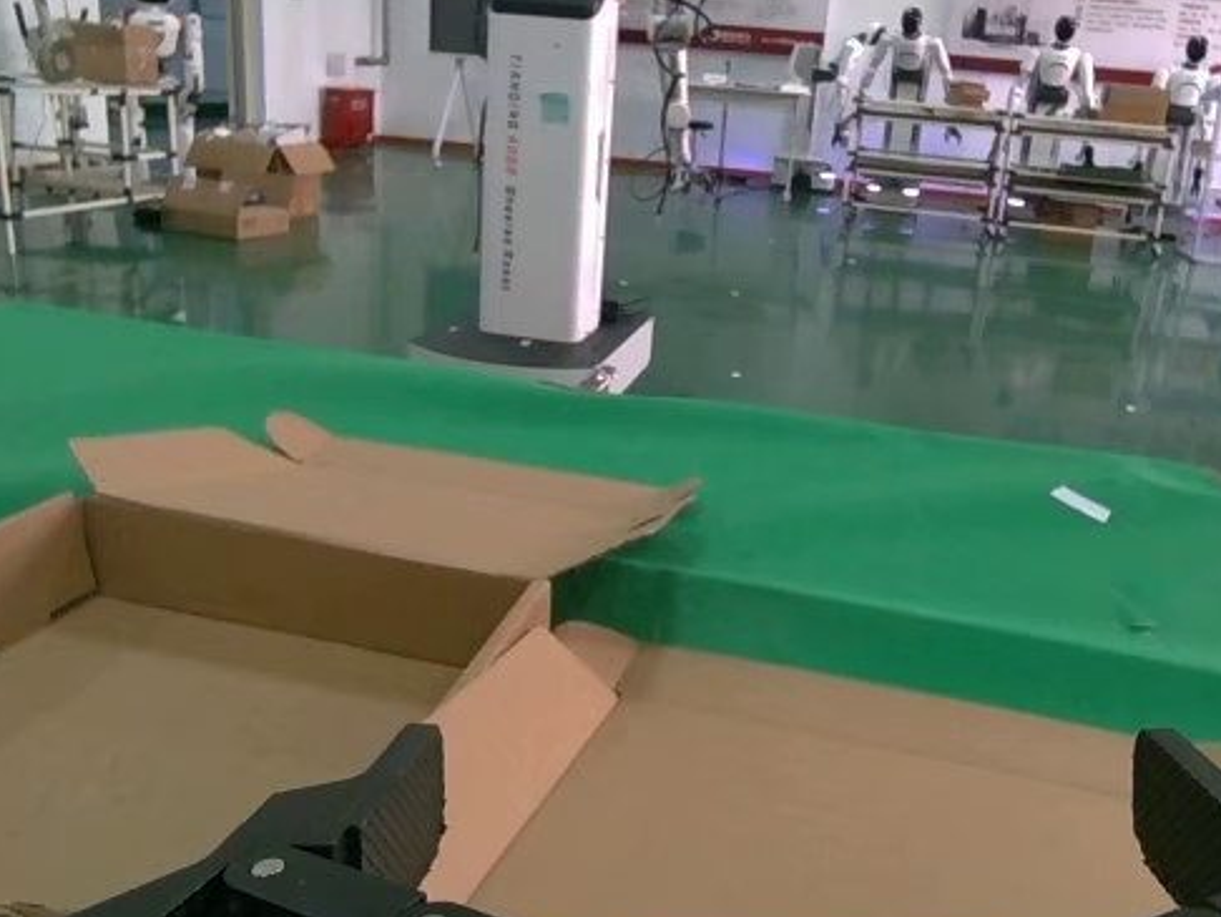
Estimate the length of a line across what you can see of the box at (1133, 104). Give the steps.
True size ~ 36.8 cm
Endpoints: (1102, 101), (1167, 108)
Size in the image = sqrt((1167 - 1102)**2 + (108 - 101)**2) = 65 px
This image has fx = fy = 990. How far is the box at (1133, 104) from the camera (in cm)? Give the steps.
Distance = focal length * true size / size in the image = 990 * 36.8 / 65 = 560.5 cm
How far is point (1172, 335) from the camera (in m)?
4.245
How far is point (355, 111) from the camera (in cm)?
684.0
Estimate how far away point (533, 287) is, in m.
2.607
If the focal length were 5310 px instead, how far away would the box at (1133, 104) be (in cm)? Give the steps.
Distance = focal length * true size / size in the image = 5310 * 36.8 / 65 = 3006.3 cm
